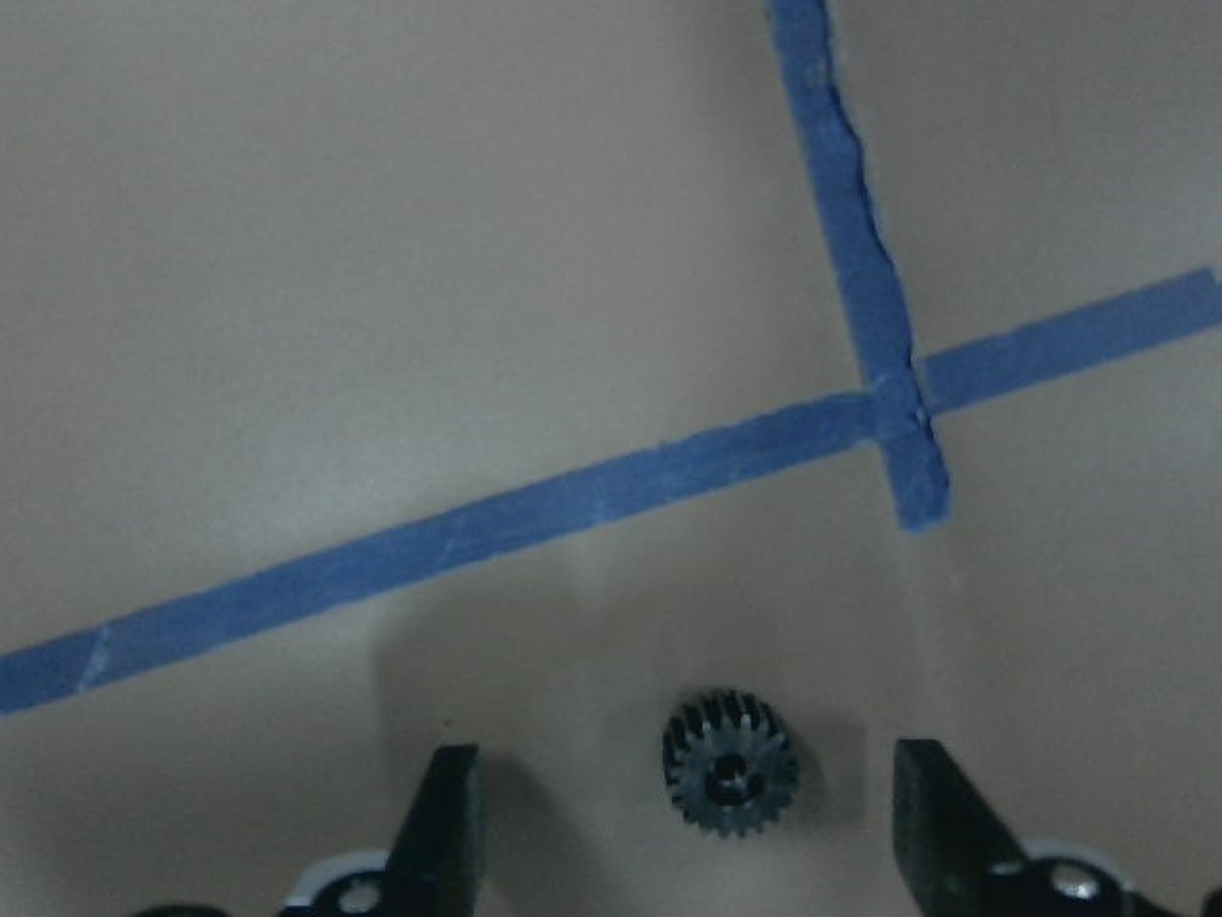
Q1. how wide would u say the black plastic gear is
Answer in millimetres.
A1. 22

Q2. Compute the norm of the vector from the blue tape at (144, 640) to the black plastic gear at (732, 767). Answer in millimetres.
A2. 103

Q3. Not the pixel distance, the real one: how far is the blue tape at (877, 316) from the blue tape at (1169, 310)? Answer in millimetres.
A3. 50

